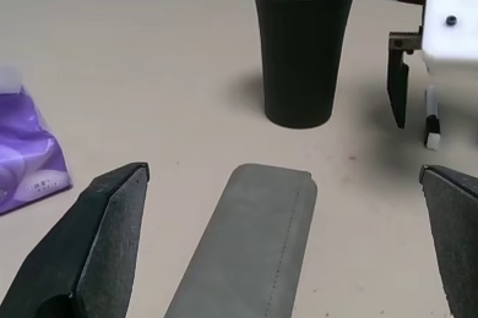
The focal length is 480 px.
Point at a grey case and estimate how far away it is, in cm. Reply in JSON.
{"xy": [231, 307], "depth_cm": 22.5}
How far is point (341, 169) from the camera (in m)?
0.357
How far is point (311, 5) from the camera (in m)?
0.343
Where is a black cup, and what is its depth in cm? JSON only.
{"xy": [302, 22], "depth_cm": 35.2}
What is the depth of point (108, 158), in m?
0.378
